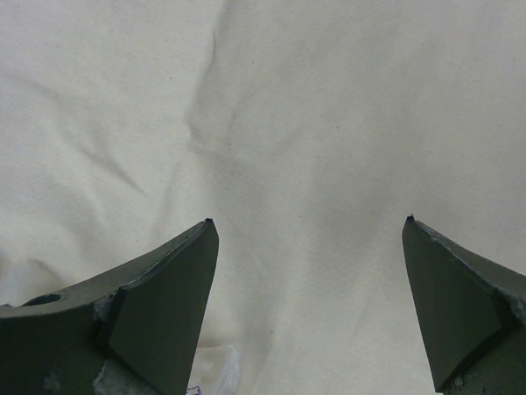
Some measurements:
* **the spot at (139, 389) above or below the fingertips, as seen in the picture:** below
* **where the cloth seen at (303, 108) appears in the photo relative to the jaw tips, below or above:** above
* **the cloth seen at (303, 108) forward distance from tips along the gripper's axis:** 93 mm
